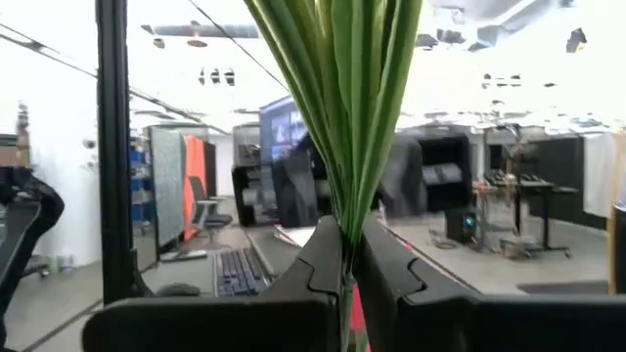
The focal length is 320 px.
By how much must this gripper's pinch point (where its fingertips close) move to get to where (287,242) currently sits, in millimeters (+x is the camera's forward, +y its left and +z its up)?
(995, 115, -210)

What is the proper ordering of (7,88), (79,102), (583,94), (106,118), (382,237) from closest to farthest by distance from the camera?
(382,237) → (106,118) → (7,88) → (79,102) → (583,94)

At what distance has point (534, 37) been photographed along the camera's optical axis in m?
3.890

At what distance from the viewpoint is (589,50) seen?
153.74 inches

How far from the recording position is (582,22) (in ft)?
12.224

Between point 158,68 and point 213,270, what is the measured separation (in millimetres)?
4123

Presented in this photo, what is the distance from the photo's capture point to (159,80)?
4304mm

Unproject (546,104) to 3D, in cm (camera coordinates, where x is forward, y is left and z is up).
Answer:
(422.1, -309.1, 99.0)

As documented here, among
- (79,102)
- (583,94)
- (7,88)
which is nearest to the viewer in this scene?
(7,88)

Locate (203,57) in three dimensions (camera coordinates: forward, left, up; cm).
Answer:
(446.9, 160.8, 171.0)

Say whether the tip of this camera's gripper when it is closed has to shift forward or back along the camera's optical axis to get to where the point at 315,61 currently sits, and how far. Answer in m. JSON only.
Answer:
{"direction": "back", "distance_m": 0.020}

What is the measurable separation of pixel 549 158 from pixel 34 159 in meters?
6.191

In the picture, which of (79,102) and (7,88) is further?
(79,102)

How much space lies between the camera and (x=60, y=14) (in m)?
2.889

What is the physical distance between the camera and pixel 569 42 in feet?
12.768

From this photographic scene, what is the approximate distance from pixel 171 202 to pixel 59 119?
148.4 centimetres

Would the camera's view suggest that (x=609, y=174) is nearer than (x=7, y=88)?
No

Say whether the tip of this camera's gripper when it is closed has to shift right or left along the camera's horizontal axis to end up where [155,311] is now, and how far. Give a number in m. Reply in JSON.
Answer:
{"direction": "left", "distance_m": 0.028}

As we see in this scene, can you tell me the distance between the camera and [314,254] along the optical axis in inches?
2.97

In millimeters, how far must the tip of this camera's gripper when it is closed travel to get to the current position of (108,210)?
507

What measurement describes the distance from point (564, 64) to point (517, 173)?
149.6 centimetres

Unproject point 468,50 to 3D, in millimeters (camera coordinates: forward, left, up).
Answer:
(4057, -1951, 1644)

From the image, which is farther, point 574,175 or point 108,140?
point 574,175

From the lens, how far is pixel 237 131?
478.7 cm

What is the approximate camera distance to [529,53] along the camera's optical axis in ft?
13.113

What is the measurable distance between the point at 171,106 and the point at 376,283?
16.128 feet

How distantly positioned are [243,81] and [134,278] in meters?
4.565
